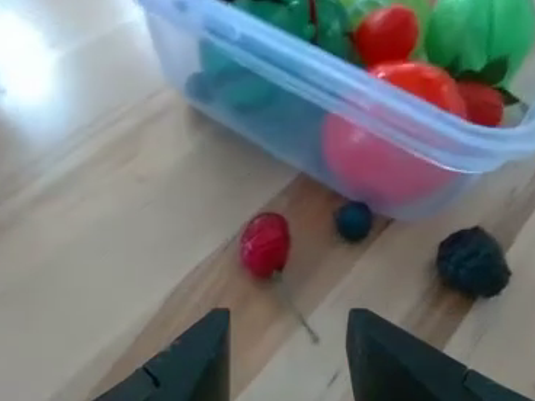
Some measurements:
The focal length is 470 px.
Suppose someone mistakenly exchanged the positions of the tiny dark blue berry near (352, 220) and the small red berry near (263, 246). Would the small red berry near (263, 246) end up on the right or left of the tiny dark blue berry near (352, 220) from this camera's view?
Right
Of two statements, 'the tiny dark blue berry near (352, 220) is left of the centre' and 'the tiny dark blue berry near (352, 220) is right of the centre', which is false, the second or the first?
The first
